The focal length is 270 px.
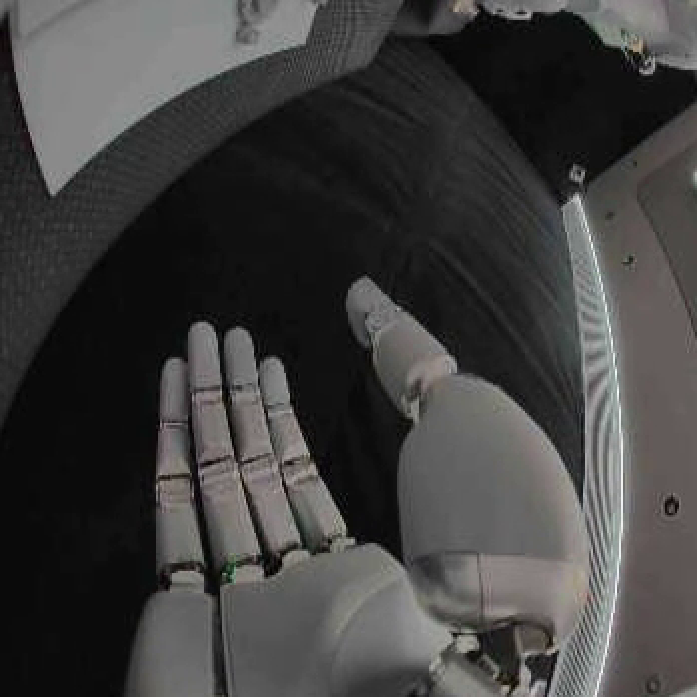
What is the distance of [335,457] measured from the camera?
1.837 feet

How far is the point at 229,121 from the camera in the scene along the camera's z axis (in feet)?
1.00

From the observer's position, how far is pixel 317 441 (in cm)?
55.2

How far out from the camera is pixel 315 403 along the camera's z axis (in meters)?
0.58

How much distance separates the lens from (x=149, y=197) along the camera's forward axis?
0.800 ft

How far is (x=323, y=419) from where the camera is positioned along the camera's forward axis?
0.58m

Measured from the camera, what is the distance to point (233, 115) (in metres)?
0.30

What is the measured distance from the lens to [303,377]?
0.59 metres
